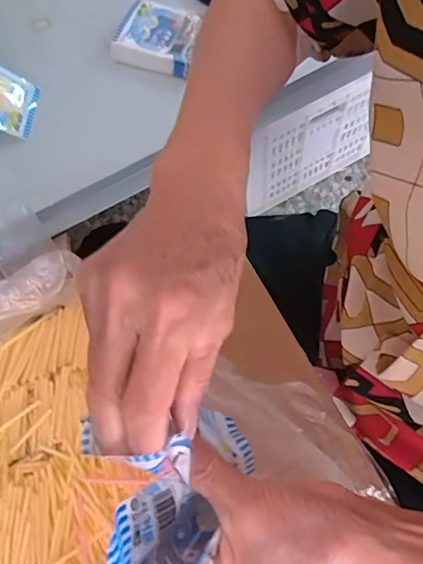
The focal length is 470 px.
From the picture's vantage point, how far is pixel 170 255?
20.2 centimetres

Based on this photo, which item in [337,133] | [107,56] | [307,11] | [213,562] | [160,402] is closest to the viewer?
[160,402]

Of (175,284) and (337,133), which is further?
(337,133)

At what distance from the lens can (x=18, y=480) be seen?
0.404 m

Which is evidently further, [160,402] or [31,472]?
[31,472]

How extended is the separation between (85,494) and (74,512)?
1.8cm

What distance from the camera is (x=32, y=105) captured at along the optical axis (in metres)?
0.505

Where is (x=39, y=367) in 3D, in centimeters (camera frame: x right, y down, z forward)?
(-16.0, 8.1, 45.0)

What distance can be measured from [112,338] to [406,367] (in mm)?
183

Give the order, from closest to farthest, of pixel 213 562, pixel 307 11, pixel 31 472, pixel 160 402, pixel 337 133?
pixel 160 402 → pixel 213 562 → pixel 307 11 → pixel 31 472 → pixel 337 133

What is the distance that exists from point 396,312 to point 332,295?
188 millimetres

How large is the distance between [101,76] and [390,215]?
37.9 cm

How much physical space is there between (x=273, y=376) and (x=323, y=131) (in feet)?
2.669

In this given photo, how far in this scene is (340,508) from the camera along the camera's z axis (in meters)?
0.234

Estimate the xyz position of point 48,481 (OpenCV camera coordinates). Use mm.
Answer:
(-135, 168, 403)

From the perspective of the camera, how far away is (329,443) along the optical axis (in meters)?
0.339

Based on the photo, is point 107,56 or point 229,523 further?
point 107,56

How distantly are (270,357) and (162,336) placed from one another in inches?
8.26

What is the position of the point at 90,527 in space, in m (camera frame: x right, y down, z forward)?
(-0.095, 0.197, 0.382)

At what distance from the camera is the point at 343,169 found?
4.080 feet

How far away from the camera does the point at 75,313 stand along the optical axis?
472 millimetres

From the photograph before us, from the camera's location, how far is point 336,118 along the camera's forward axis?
102.0cm

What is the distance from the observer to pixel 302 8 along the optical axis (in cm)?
30.0
